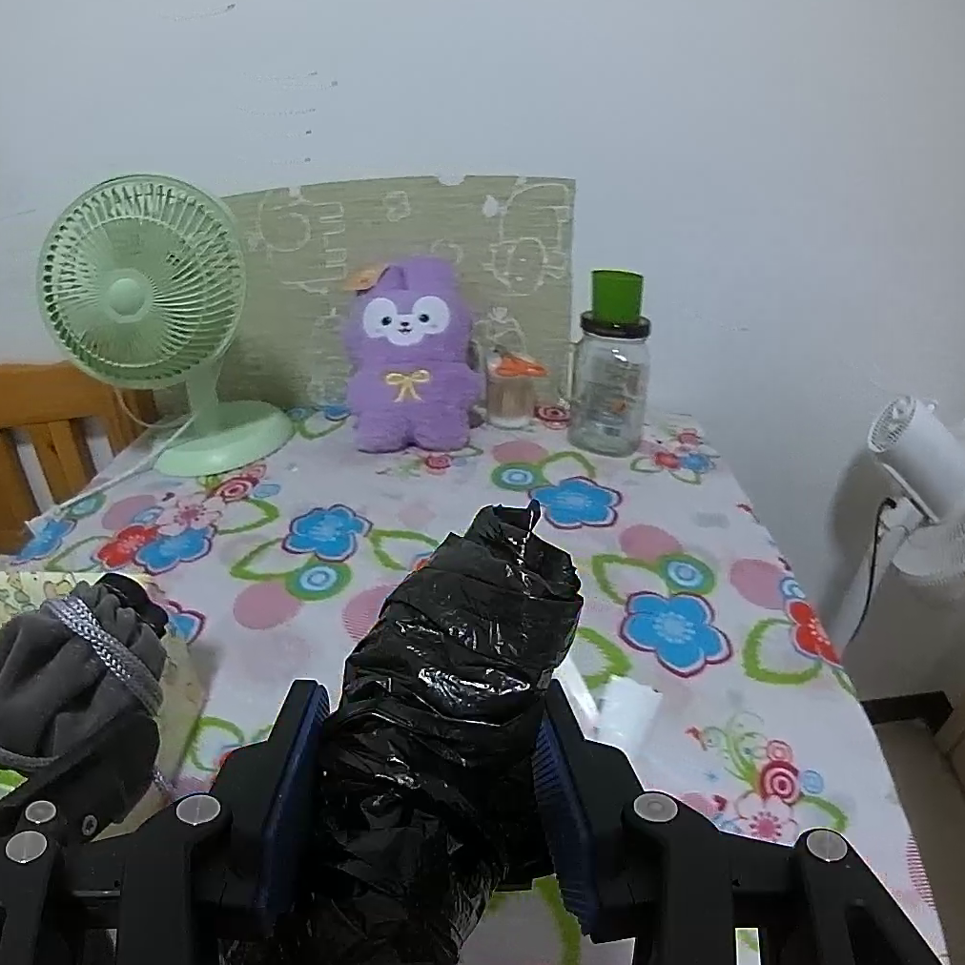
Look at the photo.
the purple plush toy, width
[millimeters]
122 mm.
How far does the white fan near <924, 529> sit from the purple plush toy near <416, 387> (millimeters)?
665 mm.
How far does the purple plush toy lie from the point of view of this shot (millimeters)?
577 mm.
